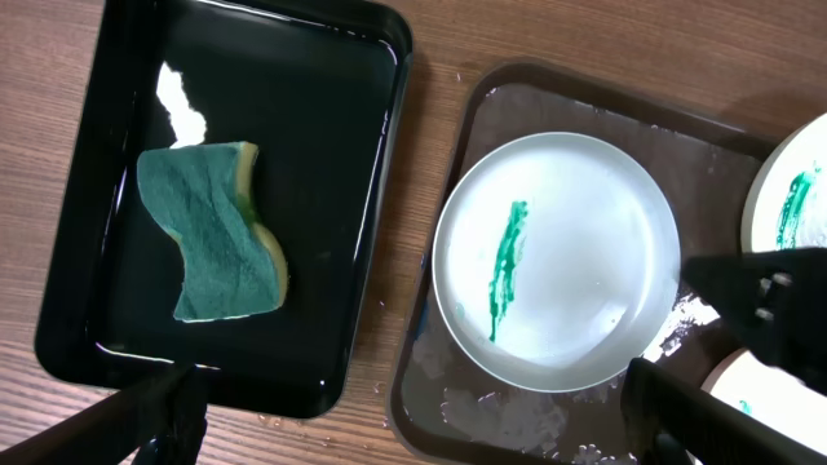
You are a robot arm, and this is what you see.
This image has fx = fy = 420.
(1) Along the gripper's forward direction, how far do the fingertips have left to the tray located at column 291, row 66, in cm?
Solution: 24.7 cm.
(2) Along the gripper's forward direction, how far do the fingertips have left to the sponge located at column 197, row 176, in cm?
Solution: 17.9 cm.
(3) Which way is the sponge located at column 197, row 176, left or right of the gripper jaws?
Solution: Left.
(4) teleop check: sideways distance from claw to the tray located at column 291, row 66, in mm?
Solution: 87 mm left.
